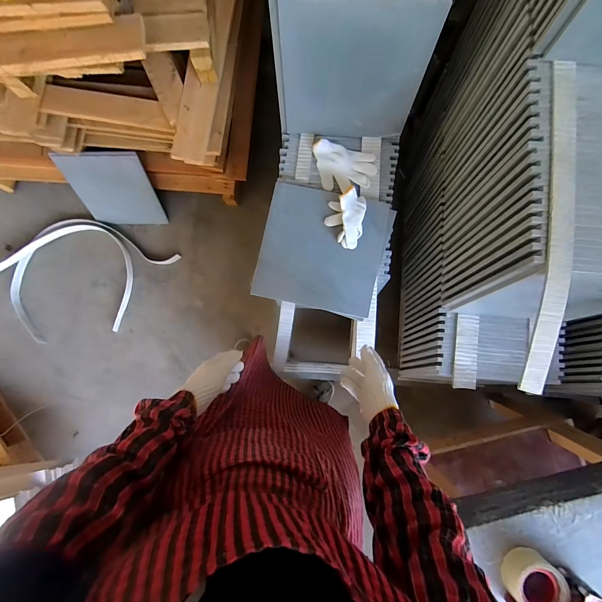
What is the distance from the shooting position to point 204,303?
4.144 ft

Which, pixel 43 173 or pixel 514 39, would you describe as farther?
pixel 43 173

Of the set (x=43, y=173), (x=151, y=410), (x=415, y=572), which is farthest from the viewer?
(x=43, y=173)

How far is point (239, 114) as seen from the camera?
3.630 feet

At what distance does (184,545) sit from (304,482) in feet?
0.690

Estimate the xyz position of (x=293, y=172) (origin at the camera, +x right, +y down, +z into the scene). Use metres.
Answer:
(-0.022, -0.351, 0.809)

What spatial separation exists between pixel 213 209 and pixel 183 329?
0.524m

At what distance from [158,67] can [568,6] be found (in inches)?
34.23

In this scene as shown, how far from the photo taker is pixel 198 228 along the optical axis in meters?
1.263

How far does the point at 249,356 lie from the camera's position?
71.4 cm

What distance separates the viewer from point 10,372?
121.0cm

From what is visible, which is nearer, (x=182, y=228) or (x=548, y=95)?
(x=548, y=95)

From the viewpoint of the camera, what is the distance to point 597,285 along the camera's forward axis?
0.544 meters

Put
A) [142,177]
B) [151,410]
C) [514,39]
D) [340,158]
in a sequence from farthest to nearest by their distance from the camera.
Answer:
[142,177], [340,158], [514,39], [151,410]

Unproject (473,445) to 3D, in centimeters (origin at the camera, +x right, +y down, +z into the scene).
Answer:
(52.1, 43.8, 89.5)

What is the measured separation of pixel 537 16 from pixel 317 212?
509 millimetres

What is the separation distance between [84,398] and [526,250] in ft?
5.094

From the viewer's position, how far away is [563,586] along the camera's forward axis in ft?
1.714

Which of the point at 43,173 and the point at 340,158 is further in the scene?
the point at 43,173

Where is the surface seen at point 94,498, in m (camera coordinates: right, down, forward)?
(-0.195, 0.186, 0.279)

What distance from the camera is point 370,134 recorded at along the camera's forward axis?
0.796m

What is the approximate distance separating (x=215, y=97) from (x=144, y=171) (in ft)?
1.459

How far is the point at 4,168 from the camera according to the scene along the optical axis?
1167 millimetres
